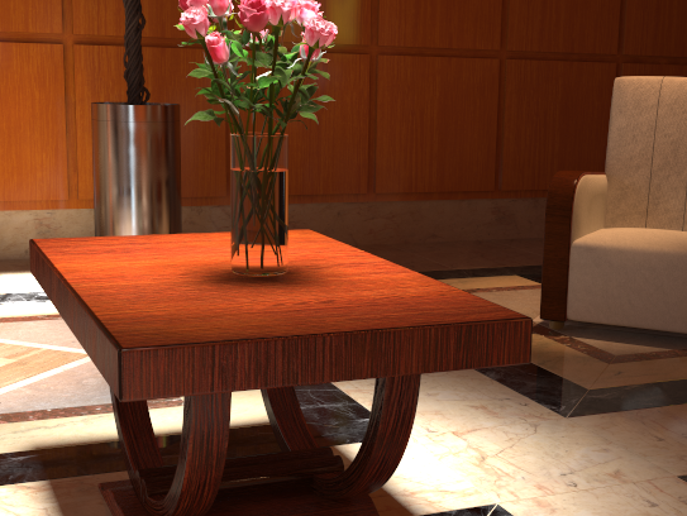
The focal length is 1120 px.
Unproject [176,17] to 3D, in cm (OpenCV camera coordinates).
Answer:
(-83, -120, 570)

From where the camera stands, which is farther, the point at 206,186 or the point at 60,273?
the point at 206,186

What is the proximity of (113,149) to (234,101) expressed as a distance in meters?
2.87

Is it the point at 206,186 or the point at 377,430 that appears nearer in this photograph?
the point at 377,430

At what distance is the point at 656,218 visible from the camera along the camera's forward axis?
4366mm

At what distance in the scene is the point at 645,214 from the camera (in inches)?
173

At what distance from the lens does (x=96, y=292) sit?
213 cm

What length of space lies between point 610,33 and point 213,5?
4.84m

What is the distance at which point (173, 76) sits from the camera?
18.8 ft

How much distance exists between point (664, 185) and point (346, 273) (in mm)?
2368

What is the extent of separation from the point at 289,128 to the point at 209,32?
12.4 ft

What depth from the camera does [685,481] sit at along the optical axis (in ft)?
8.73

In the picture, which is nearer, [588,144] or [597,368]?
[597,368]

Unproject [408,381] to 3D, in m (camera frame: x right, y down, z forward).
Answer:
(0.12, 0.23, 2.06)

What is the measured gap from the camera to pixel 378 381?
207cm

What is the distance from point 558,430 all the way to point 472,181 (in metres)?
3.53

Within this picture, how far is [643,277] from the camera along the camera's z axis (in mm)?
4022

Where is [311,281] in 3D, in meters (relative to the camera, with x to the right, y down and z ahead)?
(-0.06, 0.05, 2.28)

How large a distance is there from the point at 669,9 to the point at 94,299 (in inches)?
217

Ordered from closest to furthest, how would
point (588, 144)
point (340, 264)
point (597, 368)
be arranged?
point (340, 264), point (597, 368), point (588, 144)

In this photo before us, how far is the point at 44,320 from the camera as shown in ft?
14.1

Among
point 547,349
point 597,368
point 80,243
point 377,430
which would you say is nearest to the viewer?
point 377,430

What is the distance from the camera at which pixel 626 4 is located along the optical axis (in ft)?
21.8
